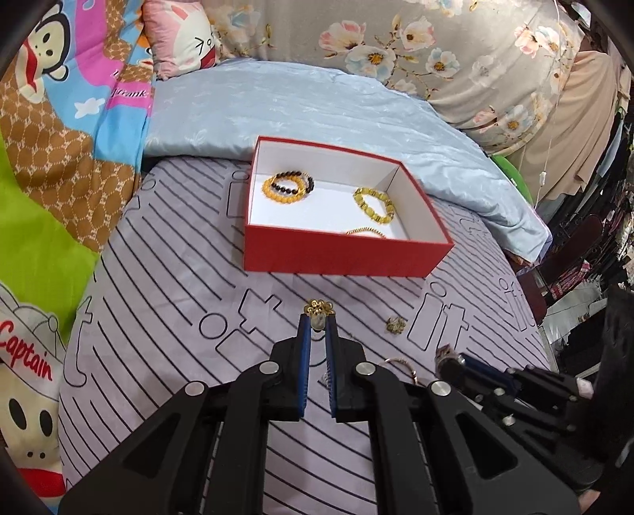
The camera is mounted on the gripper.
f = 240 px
Prompt: which of pixel (275, 214) and the gold trinket near (318, 308) does the camera see from farther away
(A) the gold trinket near (318, 308)
(B) pixel (275, 214)
Response: B

Prompt: How far does the camera sit from pixel (429, 376)?
(A) 10 cm
(B) 21 cm
Response: B

Prompt: Which is nearer to the camera, would you say: pixel (343, 197) or the red box near (345, 254)?
(A) pixel (343, 197)
(B) the red box near (345, 254)
Response: B

Prompt: What's the depth to the bed near (167, 254)?
(A) 6 cm
(B) 11 cm
(C) 22 cm
(D) 44 cm
Response: C

Prompt: Give me the depth of pixel (477, 180).
(A) 35 cm
(B) 55 cm
Response: B

Prompt: Depth of pixel (510, 156) from the viewer?
(A) 94 cm
(B) 184 cm
(C) 48 cm
Response: A

